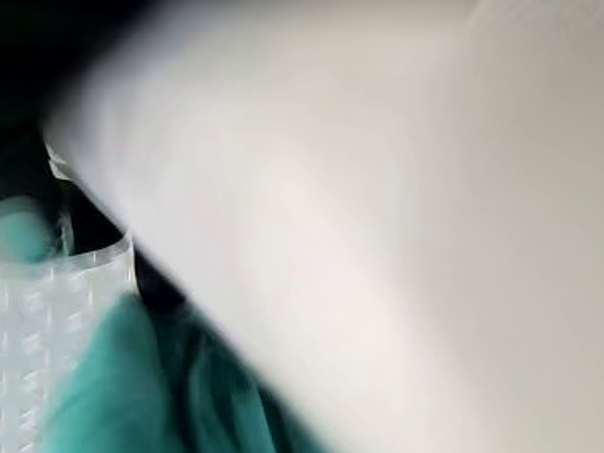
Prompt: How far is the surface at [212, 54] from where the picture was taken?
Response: 0.099 m

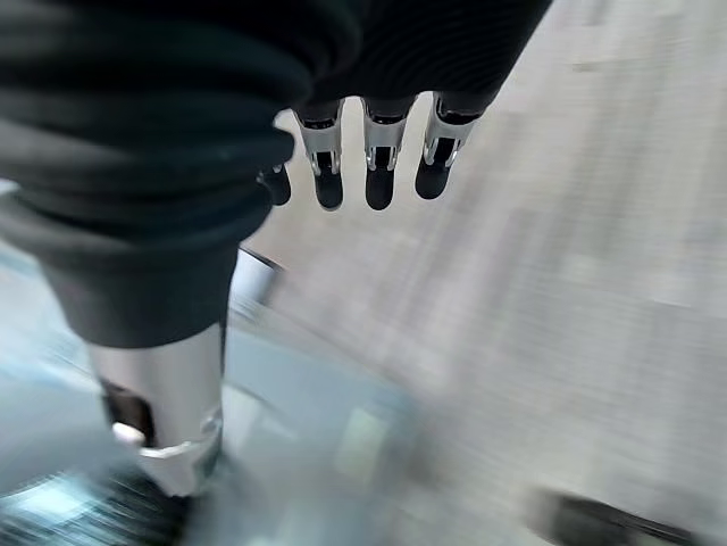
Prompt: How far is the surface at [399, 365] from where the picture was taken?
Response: 0.694 m

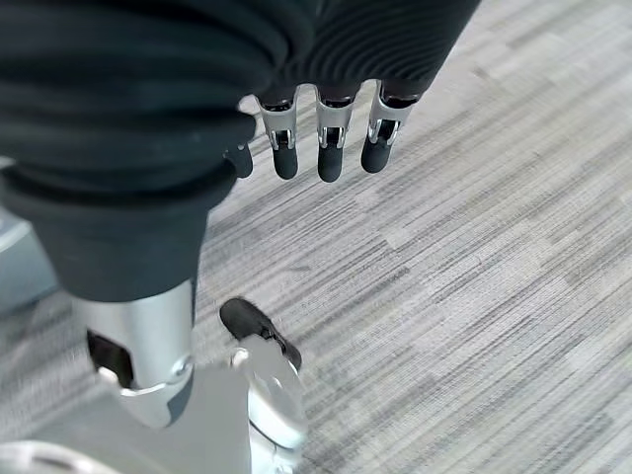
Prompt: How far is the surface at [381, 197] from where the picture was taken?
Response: 0.632 m

